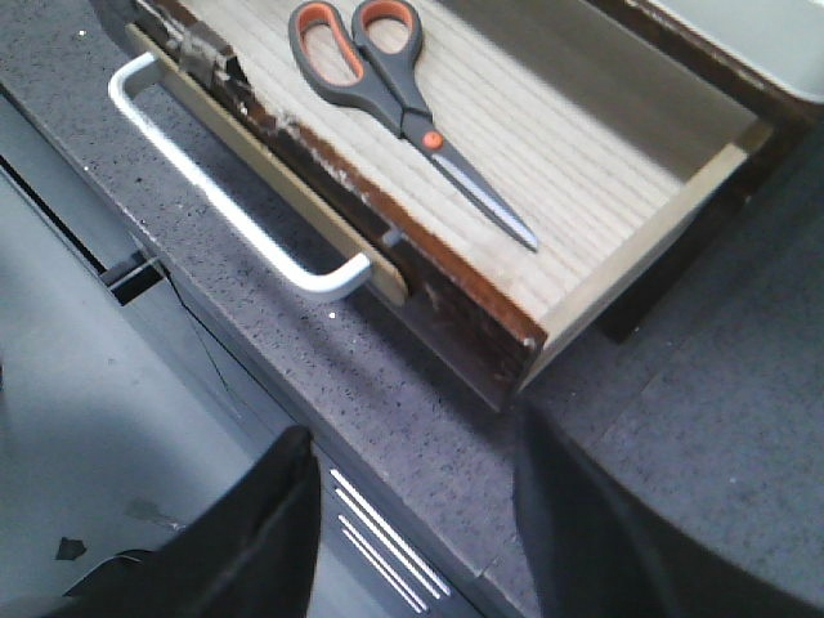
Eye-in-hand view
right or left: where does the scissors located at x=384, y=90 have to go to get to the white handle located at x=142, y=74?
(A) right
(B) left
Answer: B
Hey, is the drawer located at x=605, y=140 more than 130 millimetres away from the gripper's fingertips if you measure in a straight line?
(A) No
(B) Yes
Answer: B
